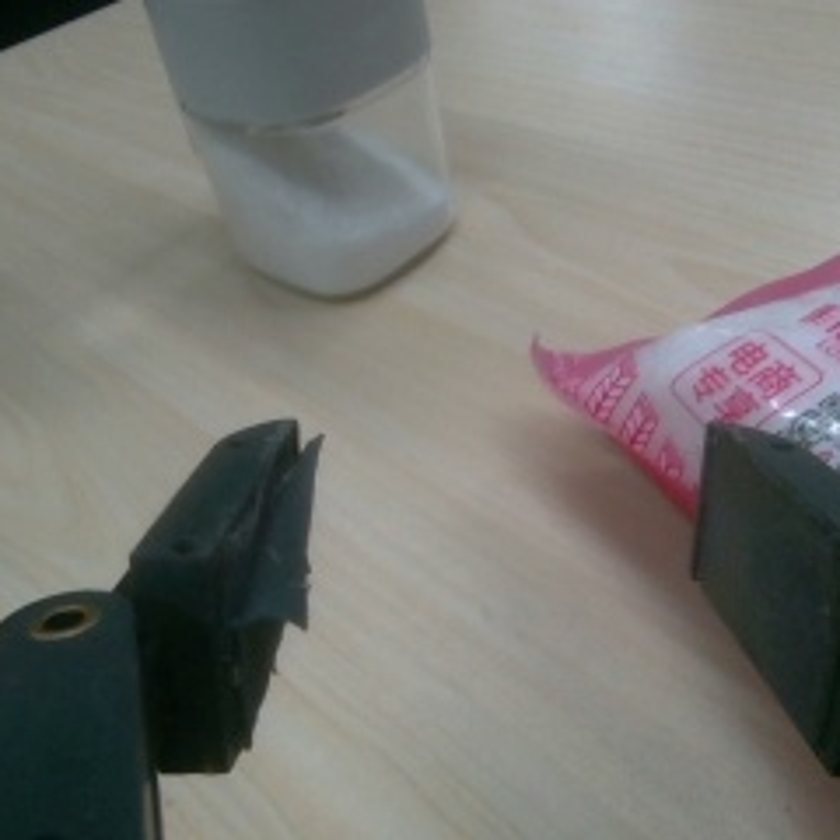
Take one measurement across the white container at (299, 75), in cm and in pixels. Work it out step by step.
Physical span: about 7.9 cm
Opposite edges: (201, 155), (436, 120)
Span in the image = sqrt((436 - 201)^2 + (155 - 120)^2) = 238 px
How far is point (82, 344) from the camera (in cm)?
27.7
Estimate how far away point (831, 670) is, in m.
0.07
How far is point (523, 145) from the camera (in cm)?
32.8
